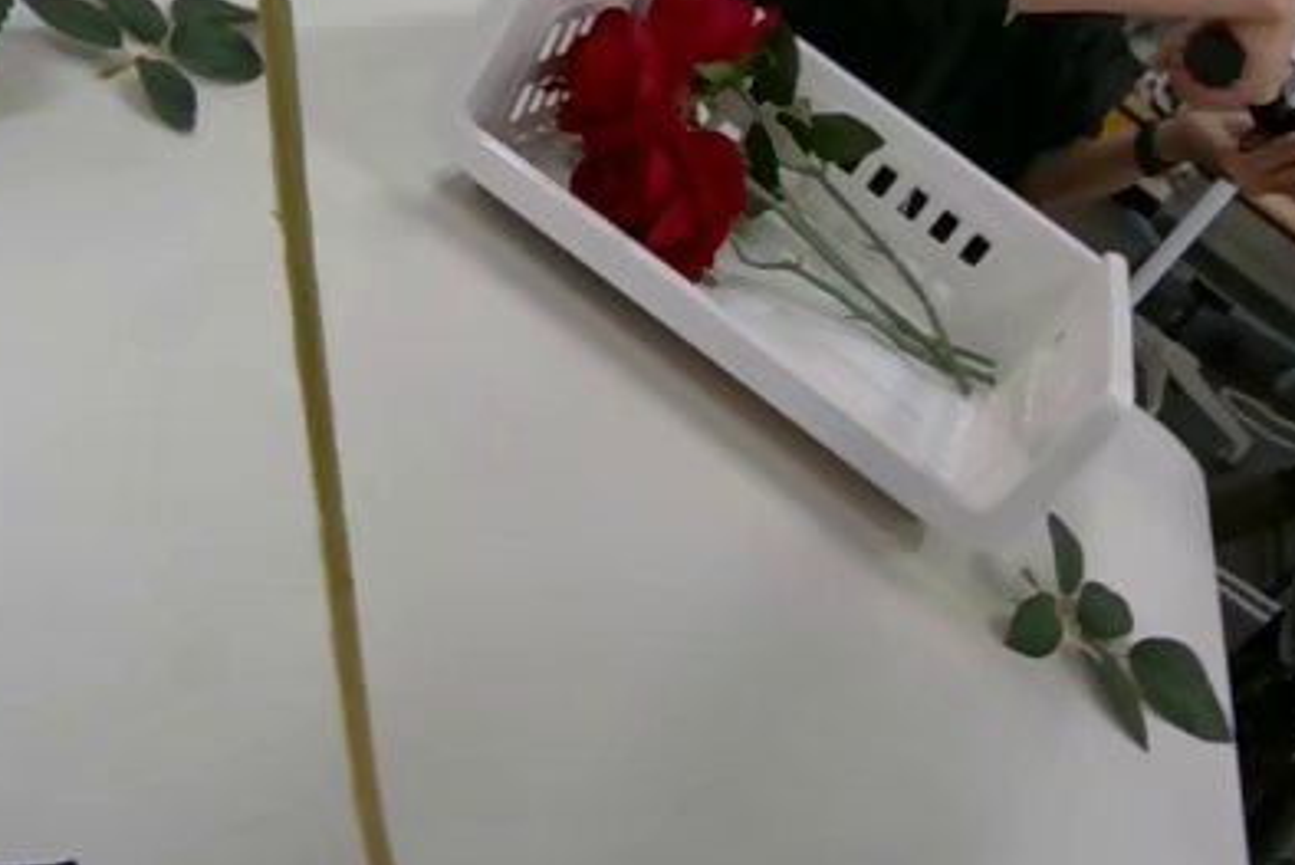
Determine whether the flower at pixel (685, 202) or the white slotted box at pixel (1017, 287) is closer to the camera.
flower
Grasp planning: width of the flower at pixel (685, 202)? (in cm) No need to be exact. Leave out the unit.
7
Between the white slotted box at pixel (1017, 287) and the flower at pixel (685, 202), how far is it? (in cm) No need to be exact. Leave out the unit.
28
